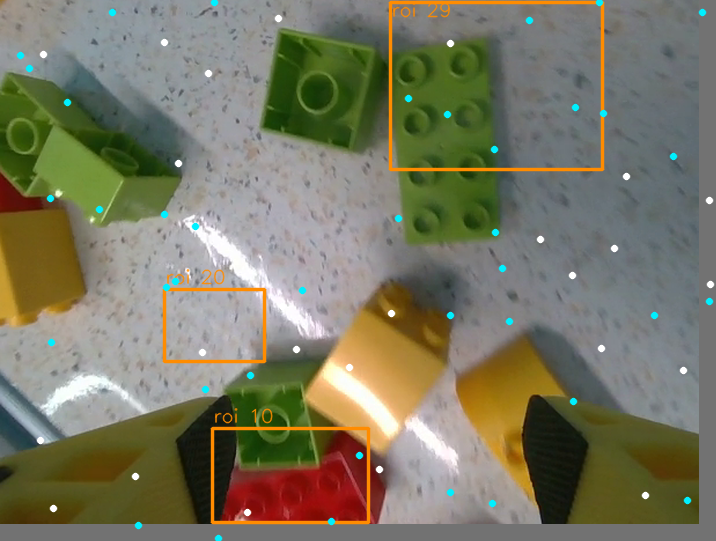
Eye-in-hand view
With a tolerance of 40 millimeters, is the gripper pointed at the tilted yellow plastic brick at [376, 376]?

yes

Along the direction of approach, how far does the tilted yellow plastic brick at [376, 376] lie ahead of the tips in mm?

roughly 40 millimeters

